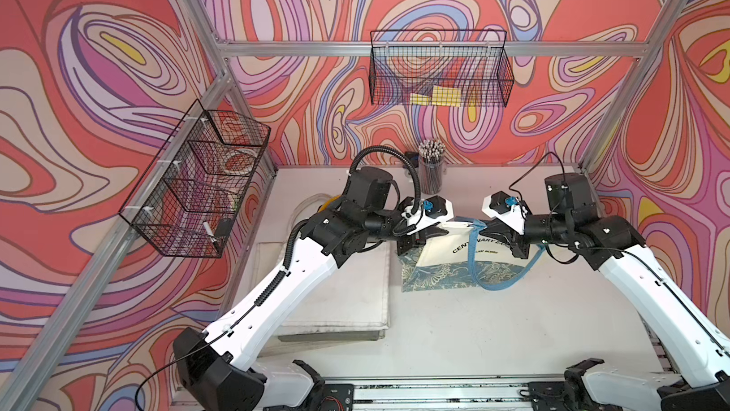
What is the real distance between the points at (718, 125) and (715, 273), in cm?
32.6
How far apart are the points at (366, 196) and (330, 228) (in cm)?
7.5
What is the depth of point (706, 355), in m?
0.400
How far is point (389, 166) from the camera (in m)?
1.280
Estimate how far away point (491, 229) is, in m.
0.665
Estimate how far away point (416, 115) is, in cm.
111.6
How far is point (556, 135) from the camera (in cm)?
117.8
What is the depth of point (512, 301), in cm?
90.2
